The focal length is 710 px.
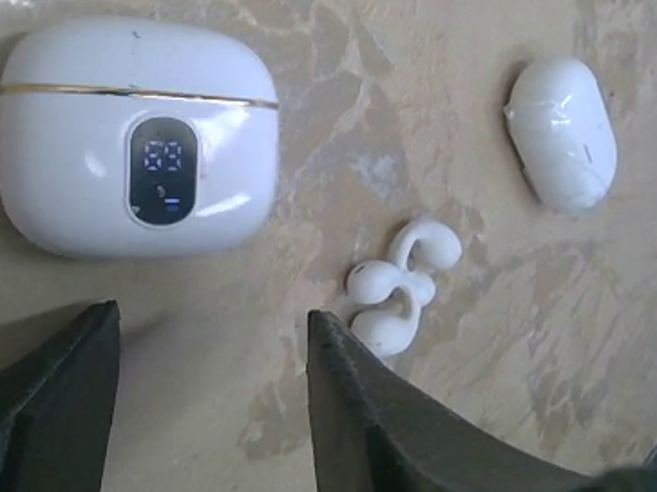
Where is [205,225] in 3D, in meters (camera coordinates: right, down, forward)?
(-0.024, -0.004, 0.133)

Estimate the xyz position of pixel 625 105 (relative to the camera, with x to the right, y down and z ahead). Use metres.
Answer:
(0.142, -0.068, 0.353)

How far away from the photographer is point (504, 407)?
298 mm

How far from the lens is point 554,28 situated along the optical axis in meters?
0.288

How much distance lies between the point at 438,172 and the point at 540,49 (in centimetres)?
8.2

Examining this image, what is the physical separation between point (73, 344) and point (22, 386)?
0.018m

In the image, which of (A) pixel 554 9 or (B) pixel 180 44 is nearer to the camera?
(B) pixel 180 44

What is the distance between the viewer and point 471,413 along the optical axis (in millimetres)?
277

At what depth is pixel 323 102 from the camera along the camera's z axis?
0.628 feet

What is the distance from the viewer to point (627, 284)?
385 mm

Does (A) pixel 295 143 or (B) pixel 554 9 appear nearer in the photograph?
(A) pixel 295 143

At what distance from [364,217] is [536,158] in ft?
0.286

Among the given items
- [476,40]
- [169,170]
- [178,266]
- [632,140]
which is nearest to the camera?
[169,170]

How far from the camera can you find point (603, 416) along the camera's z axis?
38.4 cm

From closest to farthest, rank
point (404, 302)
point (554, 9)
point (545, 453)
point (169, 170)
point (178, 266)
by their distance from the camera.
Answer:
point (169, 170) → point (178, 266) → point (404, 302) → point (554, 9) → point (545, 453)

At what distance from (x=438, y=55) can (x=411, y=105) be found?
0.071 ft

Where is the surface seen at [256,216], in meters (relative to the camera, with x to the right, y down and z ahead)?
(-0.015, -0.006, 0.140)

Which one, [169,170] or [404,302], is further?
[404,302]

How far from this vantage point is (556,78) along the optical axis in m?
0.252

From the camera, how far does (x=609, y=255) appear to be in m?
0.361

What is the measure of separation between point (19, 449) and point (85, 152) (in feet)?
0.177

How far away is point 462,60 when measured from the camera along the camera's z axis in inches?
9.48
